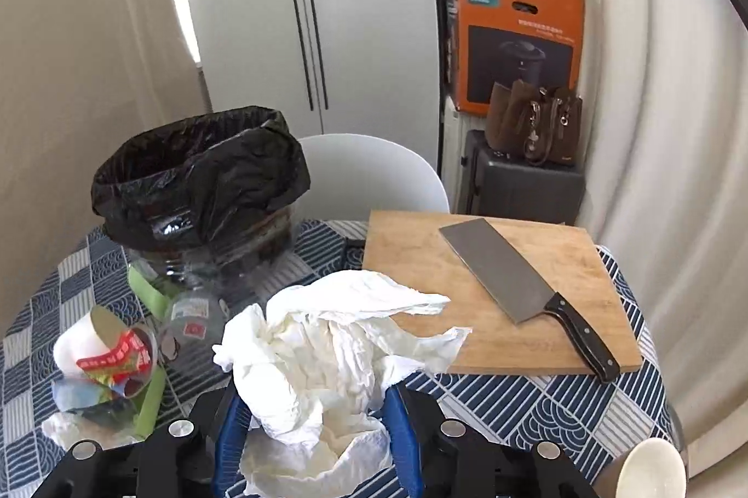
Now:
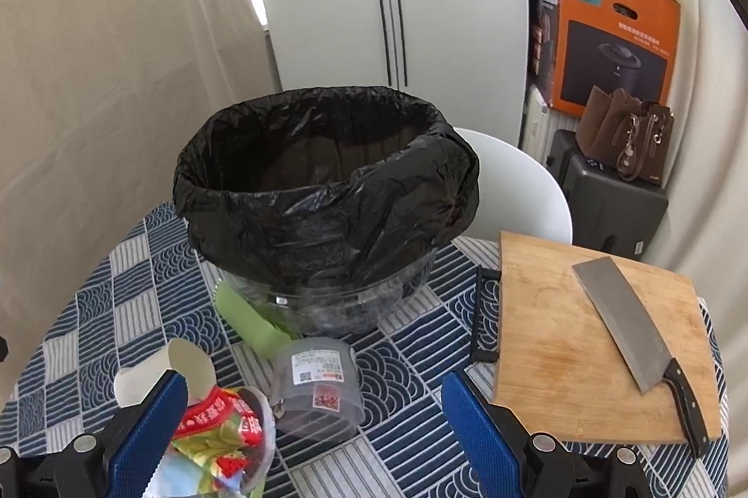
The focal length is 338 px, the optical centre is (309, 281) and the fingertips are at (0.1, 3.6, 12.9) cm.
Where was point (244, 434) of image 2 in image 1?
[140, 366]
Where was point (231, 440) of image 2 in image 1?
[130, 370]
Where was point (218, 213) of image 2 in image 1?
[112, 200]
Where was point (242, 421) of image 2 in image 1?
[139, 355]
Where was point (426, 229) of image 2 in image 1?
[250, 196]
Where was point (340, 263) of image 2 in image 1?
[191, 228]
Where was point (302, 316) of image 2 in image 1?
[181, 282]
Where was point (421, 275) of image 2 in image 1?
[279, 244]
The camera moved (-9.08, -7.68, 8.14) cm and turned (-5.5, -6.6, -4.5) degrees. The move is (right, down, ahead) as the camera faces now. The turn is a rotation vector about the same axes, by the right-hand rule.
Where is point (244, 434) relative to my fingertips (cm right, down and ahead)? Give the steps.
Match in image 1: (140, 366)
Lens distortion: large, but it mostly cancels out here
With the camera's turn undone = (140, 366) rotated by (5.5, 6.6, 4.5) degrees = (184, 318)
Parallax in y = 318 − 434 = -116 px
Pixels from centre = 318 − 281 = 37 px
Depth = (focal length × move down − pixels from centre × move ahead) / parallax = (338 × (-7.68) − 37 × 8.14) / (-116) = (-2595.84 − 301.18) / (-116) = -2897.02 / (-116) = 25.0 cm
Right of the camera ≈ -5.3 cm
Down from the camera ≈ 12.4 cm
Offset = (right, down, depth) − fingertips = (-5.3, 12.4, 25.0) − (0.1, 3.6, 12.9) = (-5.4, 8.8, 12.1) cm
If I closed now, would that point be between the fingertips? no
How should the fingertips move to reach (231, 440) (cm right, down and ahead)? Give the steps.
Match in image 1: (130, 370)
Lens distortion: large, but it mostly cancels out here
With the camera's turn undone = (130, 370) rotated by (5.5, 6.6, 4.5) degrees = (175, 321)
Parallax in y = 321 − 440 = -119 px
Pixels from centre = 321 − 281 = 40 px
Depth = (focal length × move down − pixels from centre × move ahead) / parallax = (338 × (-7.68) − 40 × 8.14) / (-119) = (-2595.84 − 325.6) / (-119) = -2921.44 / (-119) = 24.5 cm
Right of the camera ≈ -6.3 cm
Down from the camera ≈ 12.7 cm
Offset = (right, down, depth) − fingertips = (-6.3, 12.7, 24.5) − (0.1, 3.6, 12.9) = (-6.4, 9.1, 11.6) cm
If I closed now, would that point be between the fingertips? no
